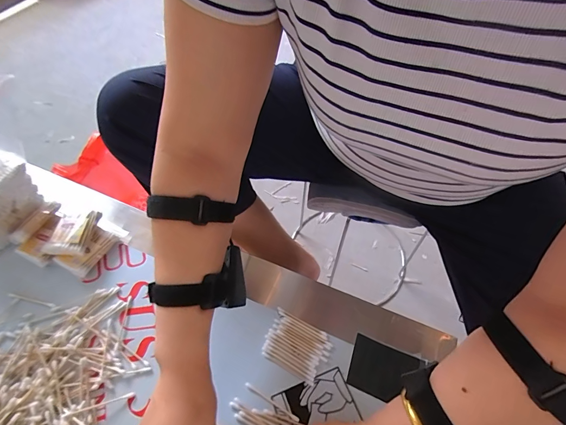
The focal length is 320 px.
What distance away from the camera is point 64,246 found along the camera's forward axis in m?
0.450

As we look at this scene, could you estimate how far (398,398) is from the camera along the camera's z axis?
296 millimetres

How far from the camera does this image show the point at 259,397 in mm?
380

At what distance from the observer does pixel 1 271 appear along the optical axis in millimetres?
476

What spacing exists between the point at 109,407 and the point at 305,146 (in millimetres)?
406

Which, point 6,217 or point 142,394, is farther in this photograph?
point 6,217

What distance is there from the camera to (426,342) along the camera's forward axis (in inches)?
25.14

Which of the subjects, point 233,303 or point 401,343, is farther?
point 401,343

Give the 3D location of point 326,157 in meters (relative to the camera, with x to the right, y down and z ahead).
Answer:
(0.064, -0.081, 0.473)

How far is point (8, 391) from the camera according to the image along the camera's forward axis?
0.365 metres

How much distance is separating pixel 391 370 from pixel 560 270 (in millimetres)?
249

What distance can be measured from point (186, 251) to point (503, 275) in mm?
414

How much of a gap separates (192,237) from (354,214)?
339 mm

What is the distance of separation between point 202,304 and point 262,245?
263mm

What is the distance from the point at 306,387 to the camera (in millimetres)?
387

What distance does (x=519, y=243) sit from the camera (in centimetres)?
42.4

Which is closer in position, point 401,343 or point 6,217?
point 6,217

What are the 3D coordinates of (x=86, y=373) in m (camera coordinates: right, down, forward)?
(-0.236, 0.193, 0.391)

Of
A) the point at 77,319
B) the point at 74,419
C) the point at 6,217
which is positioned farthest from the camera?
the point at 6,217

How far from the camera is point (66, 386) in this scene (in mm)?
381

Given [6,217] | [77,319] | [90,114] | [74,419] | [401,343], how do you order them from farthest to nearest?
[90,114], [401,343], [6,217], [77,319], [74,419]

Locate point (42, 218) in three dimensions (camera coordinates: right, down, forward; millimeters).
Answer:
(-359, 8, 484)

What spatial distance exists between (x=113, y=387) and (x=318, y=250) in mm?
700
